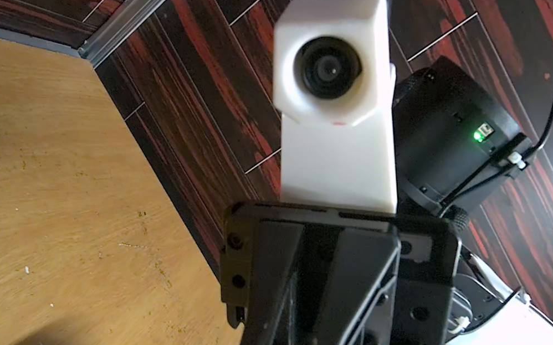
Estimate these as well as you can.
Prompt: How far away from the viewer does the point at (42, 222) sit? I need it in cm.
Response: 44.0 centimeters

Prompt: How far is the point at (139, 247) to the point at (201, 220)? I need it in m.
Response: 0.202 meters

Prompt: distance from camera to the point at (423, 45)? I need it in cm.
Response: 67.1 centimeters

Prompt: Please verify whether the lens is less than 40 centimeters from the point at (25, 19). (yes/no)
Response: no

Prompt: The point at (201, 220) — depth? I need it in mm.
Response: 769 millimeters

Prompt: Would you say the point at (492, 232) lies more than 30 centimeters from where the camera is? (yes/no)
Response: yes

